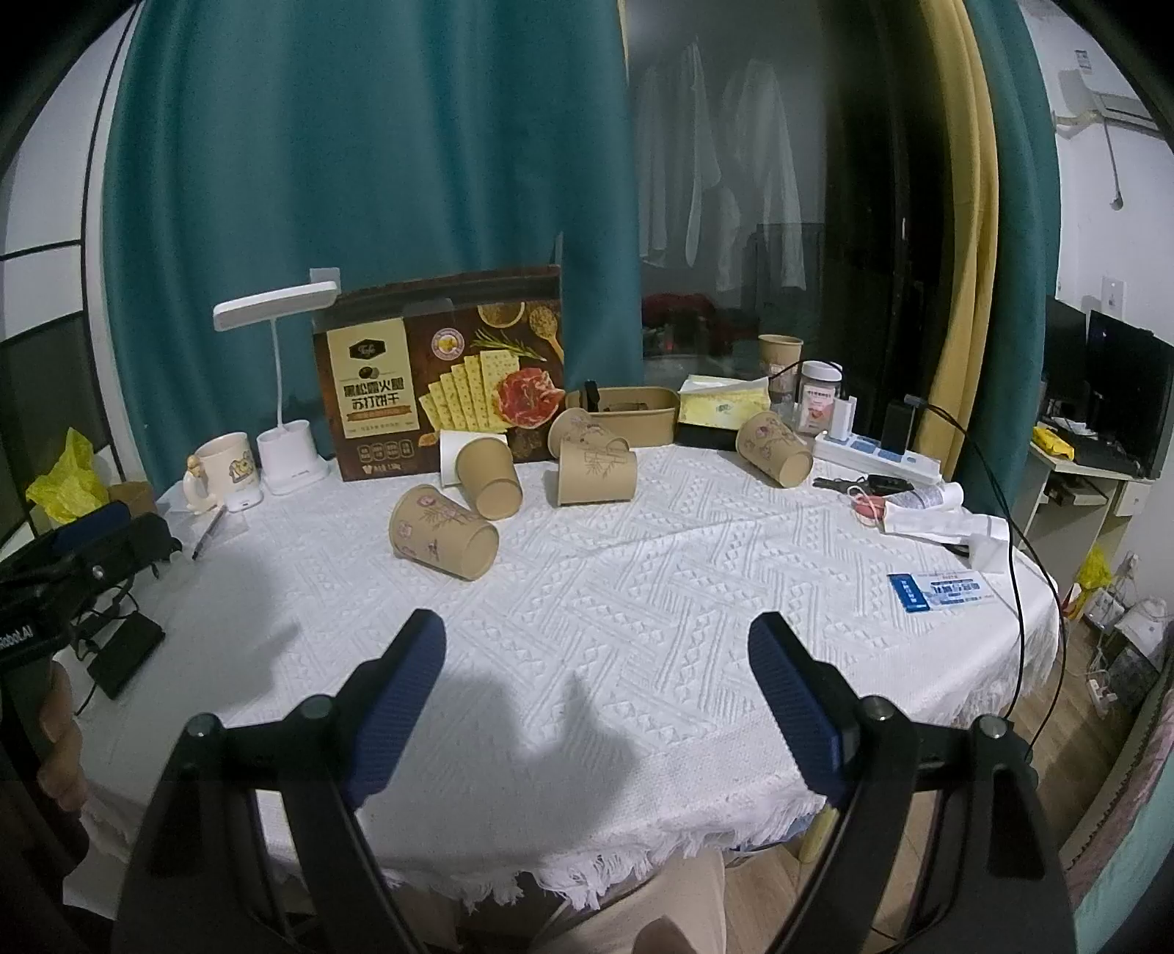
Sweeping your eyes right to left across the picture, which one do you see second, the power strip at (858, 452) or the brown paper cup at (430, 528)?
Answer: The brown paper cup
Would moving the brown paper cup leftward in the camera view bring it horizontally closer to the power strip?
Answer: No
